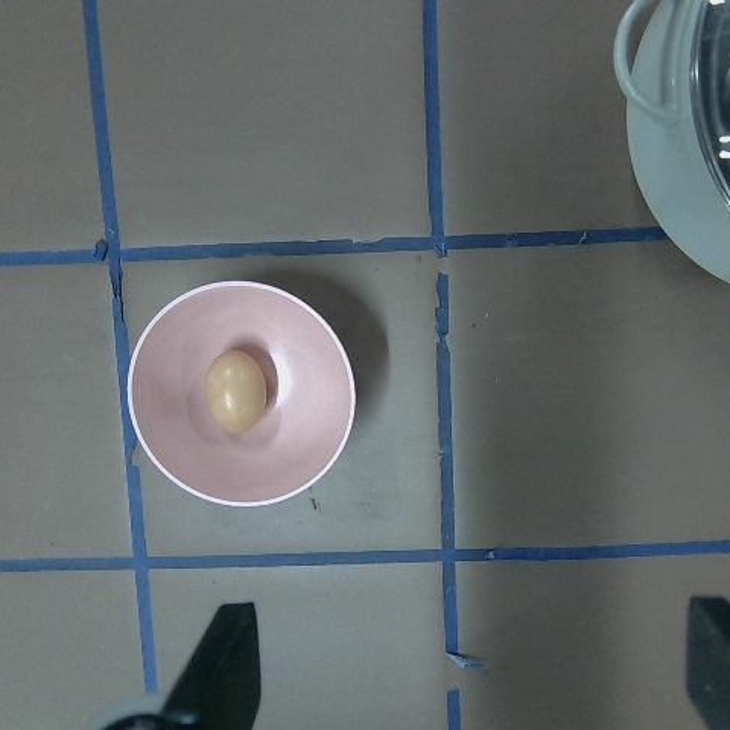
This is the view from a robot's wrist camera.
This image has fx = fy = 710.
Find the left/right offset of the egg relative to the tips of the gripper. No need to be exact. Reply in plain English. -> Looks like 14 centimetres left.
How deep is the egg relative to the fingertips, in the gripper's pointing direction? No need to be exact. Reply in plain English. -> The egg is 33 centimetres ahead.
